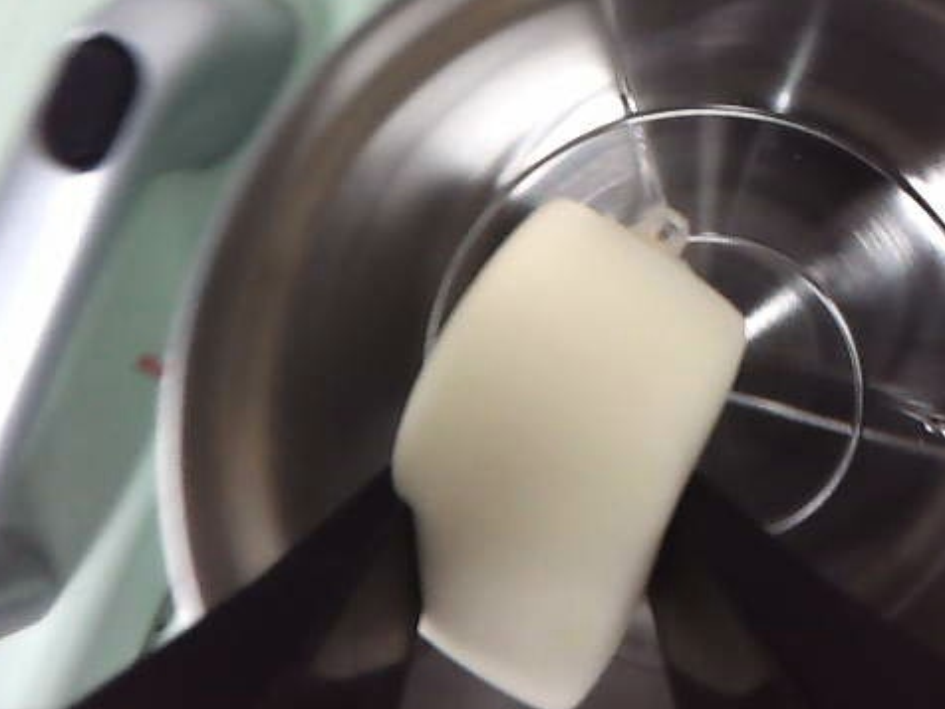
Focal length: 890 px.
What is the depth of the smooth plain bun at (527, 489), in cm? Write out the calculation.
Real size ~ 5.3 cm
Endpoints: (454, 659), (638, 232)
Size in pixels = sqrt((638 - 454)**2 + (659 - 232)**2) = 465 px
Distance from the camera = focal length * real size / size in pixels = 890 * 5.3 / 465 = 10.1 cm
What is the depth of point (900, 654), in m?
0.074
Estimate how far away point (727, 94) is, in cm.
16.5
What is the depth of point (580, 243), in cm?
10.6
